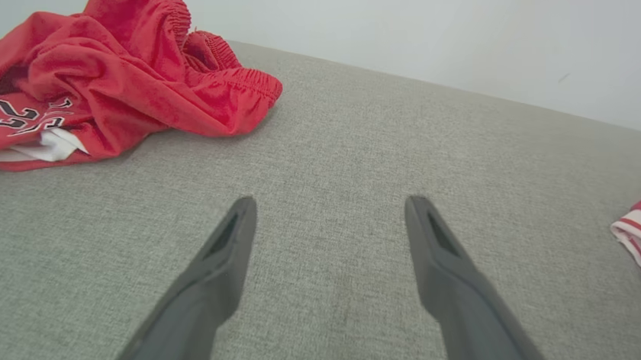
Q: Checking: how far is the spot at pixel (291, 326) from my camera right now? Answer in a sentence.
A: I'd say 16.5 cm.
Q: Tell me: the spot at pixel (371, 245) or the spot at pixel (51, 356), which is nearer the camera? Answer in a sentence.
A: The spot at pixel (51, 356) is in front.
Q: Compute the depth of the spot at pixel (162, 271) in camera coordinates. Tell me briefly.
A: Estimated at 17.8 cm.
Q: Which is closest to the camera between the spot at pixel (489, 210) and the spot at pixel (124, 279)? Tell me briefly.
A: The spot at pixel (124, 279), I think.
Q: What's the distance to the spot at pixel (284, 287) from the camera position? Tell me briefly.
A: Approximately 17.8 cm.
